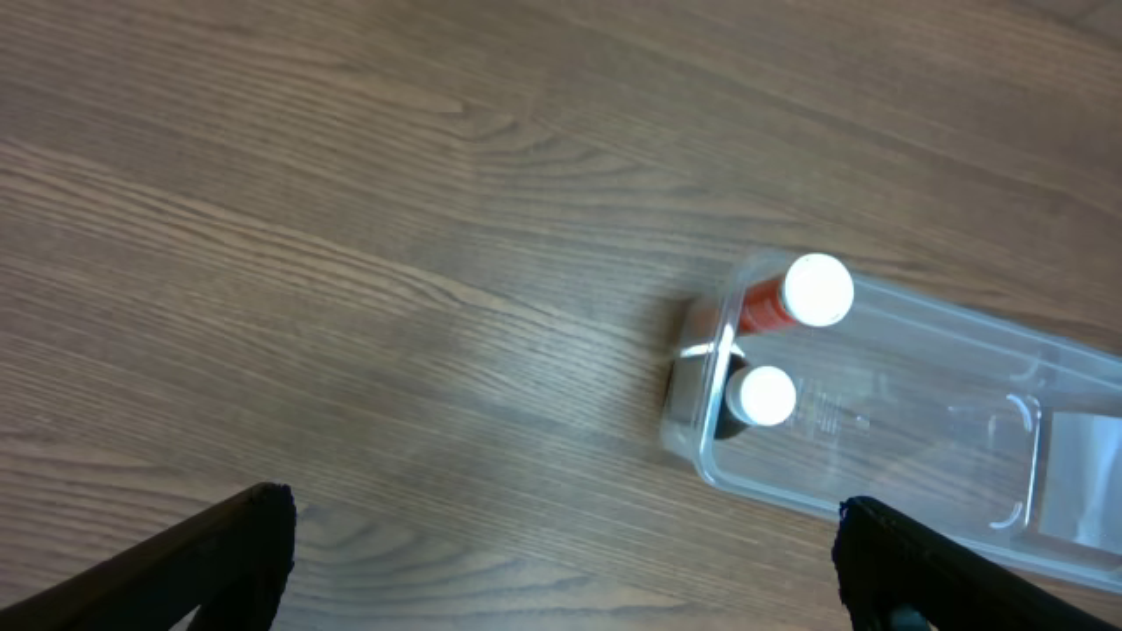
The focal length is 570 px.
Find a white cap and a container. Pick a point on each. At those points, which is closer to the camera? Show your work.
White cap: pixel (819, 281), depth ~ 26.7 cm
Container: pixel (956, 419), depth ~ 42.8 cm
Compare the depths: 26.7 < 42.8
Answer: white cap
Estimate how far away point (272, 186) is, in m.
0.368
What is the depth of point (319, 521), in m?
0.348
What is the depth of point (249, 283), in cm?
35.9
